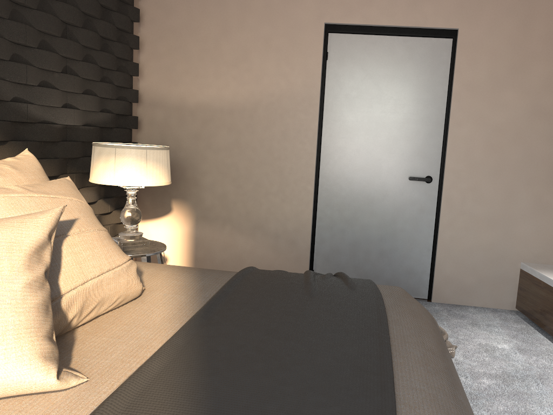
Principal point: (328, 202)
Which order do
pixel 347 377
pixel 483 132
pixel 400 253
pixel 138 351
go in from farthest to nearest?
pixel 400 253 → pixel 483 132 → pixel 138 351 → pixel 347 377

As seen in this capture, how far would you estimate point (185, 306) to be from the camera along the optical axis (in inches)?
63.7

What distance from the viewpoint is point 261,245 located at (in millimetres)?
3863

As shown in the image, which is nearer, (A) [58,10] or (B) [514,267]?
(A) [58,10]

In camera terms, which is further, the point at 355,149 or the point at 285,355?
the point at 355,149

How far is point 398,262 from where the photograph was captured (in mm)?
3812

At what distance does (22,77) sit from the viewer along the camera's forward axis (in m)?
2.45

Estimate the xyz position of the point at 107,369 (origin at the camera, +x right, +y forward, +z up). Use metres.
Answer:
(-0.54, 1.16, -0.41)

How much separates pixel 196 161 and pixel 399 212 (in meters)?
1.69

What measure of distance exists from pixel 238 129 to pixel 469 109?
1.78 meters

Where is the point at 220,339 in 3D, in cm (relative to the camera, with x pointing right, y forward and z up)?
(-31, 133, -38)

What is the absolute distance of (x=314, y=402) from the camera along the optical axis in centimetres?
106

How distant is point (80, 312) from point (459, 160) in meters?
2.91

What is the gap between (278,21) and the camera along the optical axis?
3633mm

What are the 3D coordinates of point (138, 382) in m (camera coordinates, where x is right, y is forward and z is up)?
(-0.43, 1.06, -0.40)

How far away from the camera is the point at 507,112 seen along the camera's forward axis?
3.53m

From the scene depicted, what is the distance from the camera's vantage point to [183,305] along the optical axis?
162cm

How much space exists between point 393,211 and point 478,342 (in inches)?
46.7

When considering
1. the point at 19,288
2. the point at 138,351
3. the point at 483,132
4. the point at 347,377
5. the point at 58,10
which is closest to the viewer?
the point at 19,288

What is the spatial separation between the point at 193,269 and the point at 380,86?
87.1 inches

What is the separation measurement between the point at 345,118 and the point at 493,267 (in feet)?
5.35

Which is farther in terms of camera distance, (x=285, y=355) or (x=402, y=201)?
(x=402, y=201)

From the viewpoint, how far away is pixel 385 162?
3.73m
